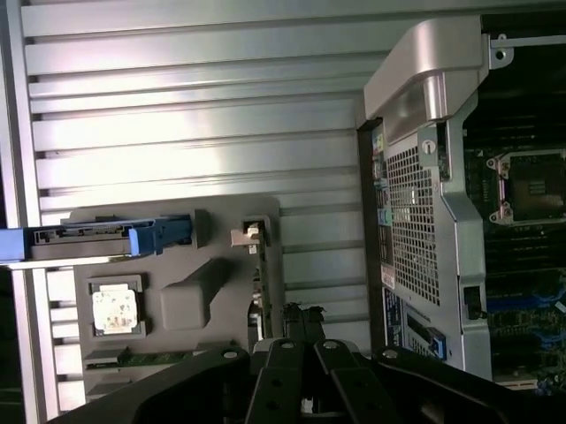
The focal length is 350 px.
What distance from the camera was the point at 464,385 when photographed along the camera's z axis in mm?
86

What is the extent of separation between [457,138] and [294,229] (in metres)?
0.19

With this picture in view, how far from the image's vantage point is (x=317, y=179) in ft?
1.20

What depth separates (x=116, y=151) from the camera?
36.5 centimetres

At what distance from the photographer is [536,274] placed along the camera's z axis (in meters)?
0.35

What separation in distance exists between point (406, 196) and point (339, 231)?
10.6cm

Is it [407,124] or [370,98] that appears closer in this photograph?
[407,124]

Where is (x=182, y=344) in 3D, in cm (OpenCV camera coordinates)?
(-10.4, 13.5, 36.3)

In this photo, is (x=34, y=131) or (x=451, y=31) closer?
(x=451, y=31)

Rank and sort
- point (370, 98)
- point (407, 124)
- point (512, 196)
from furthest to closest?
point (512, 196) > point (370, 98) > point (407, 124)

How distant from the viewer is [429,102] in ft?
0.69

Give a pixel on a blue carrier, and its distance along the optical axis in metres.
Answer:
[106, 238], 0.212 metres

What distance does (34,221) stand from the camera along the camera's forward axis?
0.36 m

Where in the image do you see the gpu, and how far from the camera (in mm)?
(259, 291), 294 mm

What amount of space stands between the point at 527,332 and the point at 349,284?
0.621ft

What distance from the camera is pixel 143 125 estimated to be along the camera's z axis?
36.4 cm

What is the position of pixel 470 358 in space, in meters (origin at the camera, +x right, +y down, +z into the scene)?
(0.112, 0.084, 0.205)

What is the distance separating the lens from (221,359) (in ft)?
0.33

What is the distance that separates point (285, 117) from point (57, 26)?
25.8cm
